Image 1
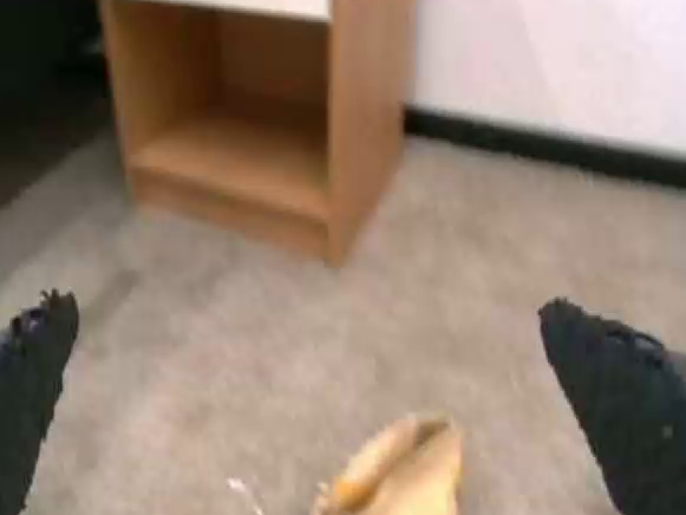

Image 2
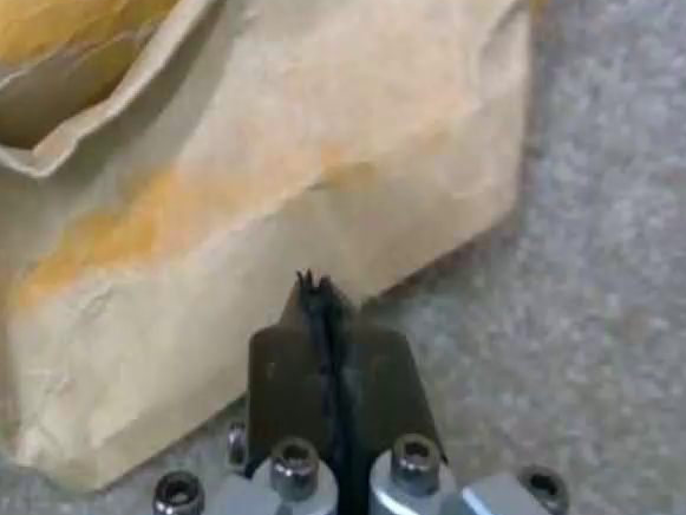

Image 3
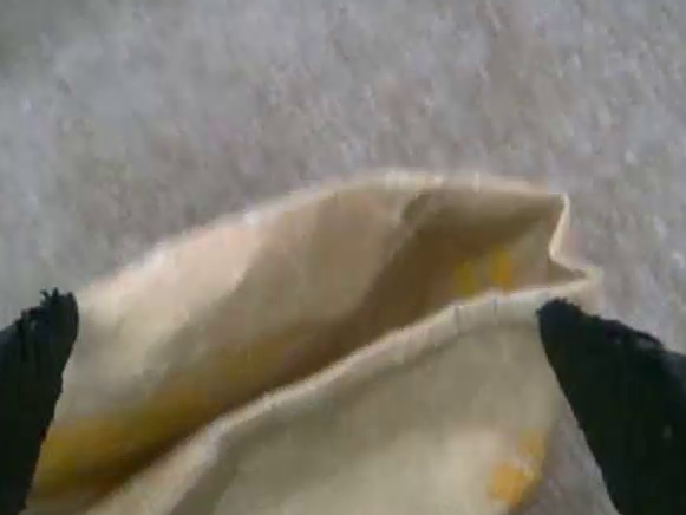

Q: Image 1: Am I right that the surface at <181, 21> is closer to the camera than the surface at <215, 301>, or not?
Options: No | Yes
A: No
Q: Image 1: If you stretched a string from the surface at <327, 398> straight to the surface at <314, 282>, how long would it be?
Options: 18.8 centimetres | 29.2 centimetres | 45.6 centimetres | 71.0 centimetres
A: 18.8 centimetres
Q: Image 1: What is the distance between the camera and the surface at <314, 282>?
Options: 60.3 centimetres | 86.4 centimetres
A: 86.4 centimetres
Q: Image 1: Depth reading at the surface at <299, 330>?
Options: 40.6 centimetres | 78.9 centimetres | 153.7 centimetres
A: 78.9 centimetres
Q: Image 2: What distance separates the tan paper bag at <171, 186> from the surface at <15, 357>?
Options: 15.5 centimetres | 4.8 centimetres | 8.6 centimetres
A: 4.8 centimetres
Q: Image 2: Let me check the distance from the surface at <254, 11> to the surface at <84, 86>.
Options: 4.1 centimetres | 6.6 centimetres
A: 4.1 centimetres
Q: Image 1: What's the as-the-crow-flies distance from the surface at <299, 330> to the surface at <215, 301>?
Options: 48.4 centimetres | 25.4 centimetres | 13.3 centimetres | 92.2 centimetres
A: 13.3 centimetres
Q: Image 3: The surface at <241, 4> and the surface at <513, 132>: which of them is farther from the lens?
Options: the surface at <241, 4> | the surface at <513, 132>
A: the surface at <241, 4>
